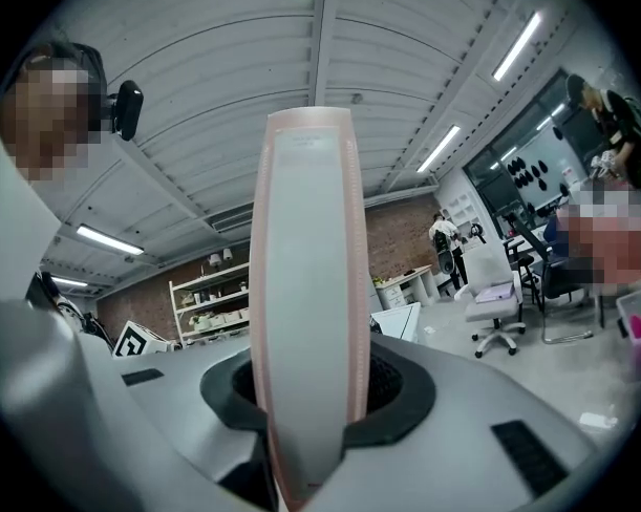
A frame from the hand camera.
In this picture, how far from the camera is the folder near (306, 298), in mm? 66 millimetres.
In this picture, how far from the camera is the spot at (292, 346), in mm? 64 millimetres.
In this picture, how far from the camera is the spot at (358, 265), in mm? 69 millimetres.
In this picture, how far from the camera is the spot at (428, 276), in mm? 2979 millimetres.
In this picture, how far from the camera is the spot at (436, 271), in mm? 3646 millimetres.
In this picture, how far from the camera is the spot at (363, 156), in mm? 2550 millimetres.
